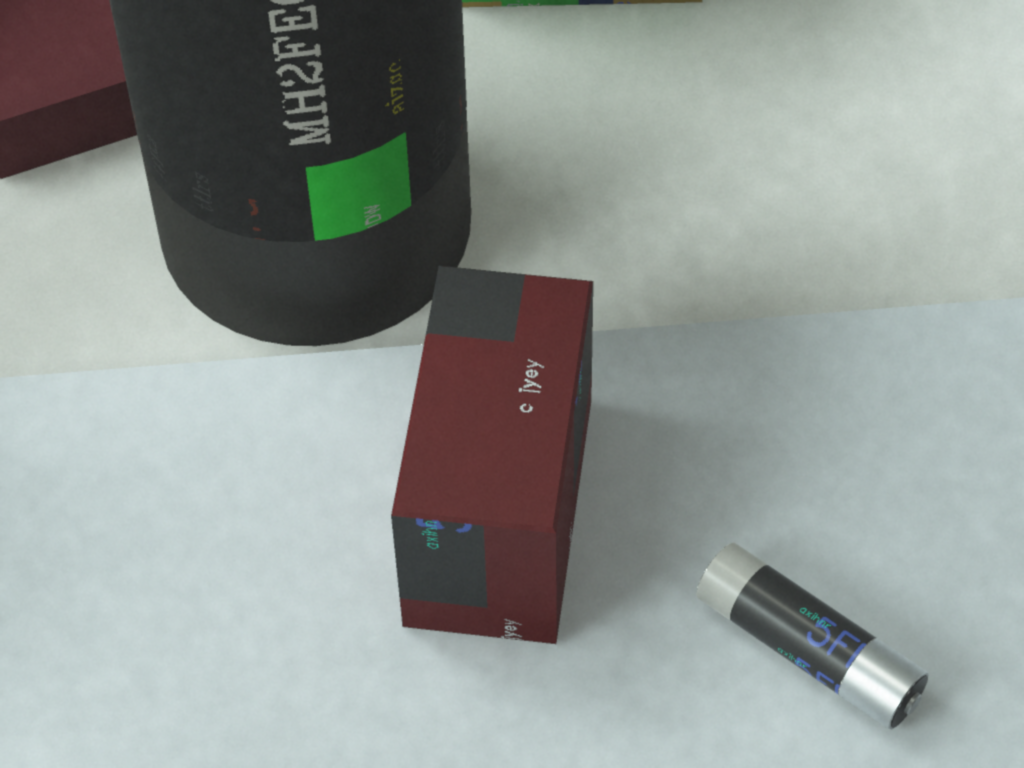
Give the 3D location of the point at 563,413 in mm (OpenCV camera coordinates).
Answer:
(10, 6, 527)

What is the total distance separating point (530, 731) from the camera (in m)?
0.538

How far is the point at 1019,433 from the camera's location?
0.578 m

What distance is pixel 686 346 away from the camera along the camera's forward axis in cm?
59.3

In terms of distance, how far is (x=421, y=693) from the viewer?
543 millimetres

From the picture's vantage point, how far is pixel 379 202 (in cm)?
57.3

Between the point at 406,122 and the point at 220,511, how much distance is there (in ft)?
0.311

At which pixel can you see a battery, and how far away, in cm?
(812,635), 53.4 cm

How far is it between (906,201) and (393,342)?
0.429ft

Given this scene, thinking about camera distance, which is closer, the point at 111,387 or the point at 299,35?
the point at 299,35

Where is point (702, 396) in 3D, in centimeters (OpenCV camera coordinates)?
(4.3, 0.3, 58.5)

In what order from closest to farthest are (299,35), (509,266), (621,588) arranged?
(299,35)
(621,588)
(509,266)

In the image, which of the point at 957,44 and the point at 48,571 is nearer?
the point at 48,571

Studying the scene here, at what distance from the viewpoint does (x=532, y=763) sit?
534 mm

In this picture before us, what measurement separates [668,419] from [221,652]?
4.46 inches

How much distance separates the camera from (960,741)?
535 millimetres

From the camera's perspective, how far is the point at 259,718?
54.1cm

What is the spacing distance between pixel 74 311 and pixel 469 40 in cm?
12.6
